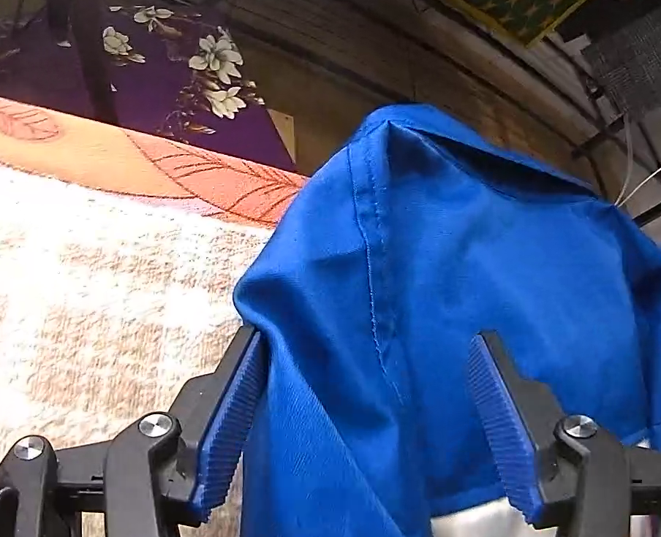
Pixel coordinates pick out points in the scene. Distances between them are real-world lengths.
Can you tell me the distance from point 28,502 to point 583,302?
0.696ft

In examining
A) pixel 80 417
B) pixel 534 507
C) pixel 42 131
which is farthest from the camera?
pixel 42 131

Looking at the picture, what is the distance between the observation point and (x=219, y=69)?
362 mm

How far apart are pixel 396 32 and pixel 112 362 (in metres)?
0.952

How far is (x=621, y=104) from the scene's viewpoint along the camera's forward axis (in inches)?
21.76

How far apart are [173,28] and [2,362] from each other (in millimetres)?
360

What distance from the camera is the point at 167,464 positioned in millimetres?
73

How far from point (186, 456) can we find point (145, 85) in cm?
31.8

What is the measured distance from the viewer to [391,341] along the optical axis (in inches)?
5.32

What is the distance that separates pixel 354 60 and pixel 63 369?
2.541ft

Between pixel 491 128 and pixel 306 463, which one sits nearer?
pixel 306 463

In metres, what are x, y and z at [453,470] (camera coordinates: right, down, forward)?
(0.040, 0.069, 0.138)

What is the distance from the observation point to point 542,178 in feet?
0.669

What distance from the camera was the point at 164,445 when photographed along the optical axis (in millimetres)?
75

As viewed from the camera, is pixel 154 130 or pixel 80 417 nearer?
pixel 80 417

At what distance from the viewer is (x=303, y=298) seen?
0.397 ft

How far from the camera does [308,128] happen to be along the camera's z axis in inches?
24.84

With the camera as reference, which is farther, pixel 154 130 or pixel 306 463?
pixel 154 130

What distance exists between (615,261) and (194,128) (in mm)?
300

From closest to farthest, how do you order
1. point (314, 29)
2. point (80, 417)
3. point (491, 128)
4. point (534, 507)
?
point (534, 507), point (80, 417), point (314, 29), point (491, 128)

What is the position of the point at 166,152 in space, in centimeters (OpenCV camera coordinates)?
(-5.5, -3.7, 14.0)

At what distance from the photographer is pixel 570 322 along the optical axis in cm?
17.6

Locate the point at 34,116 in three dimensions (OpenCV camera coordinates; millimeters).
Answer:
(-98, -46, 118)
